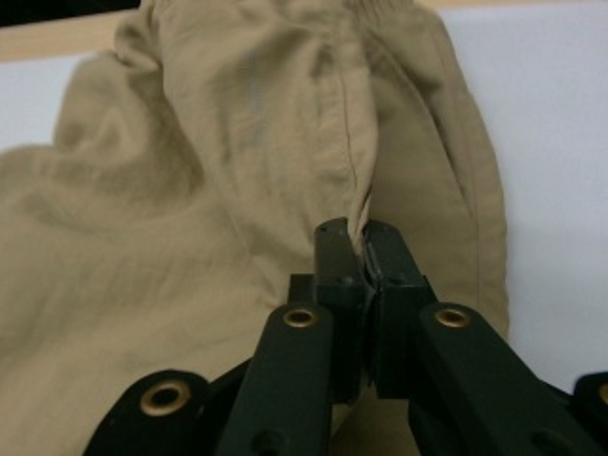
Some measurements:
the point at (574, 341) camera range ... 15 centimeters
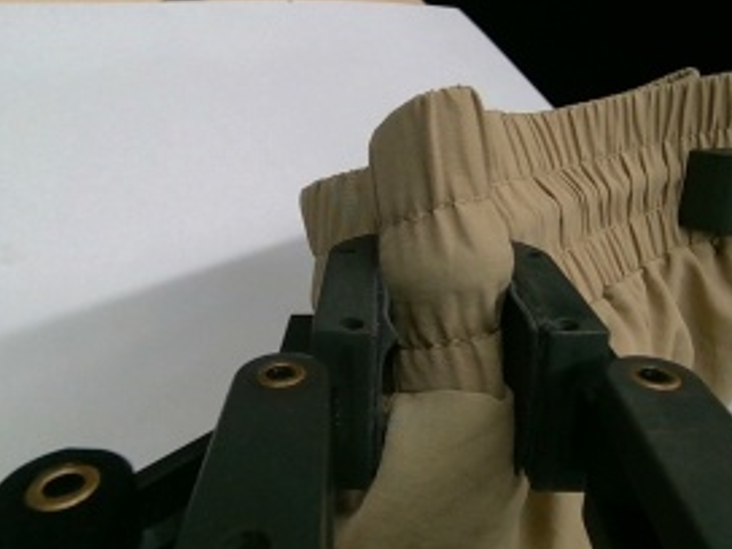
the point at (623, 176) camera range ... 16 centimeters
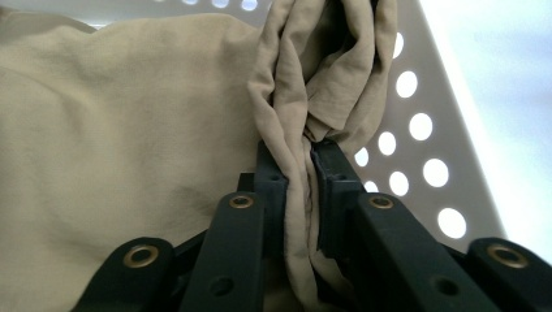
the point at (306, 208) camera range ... 9 centimeters
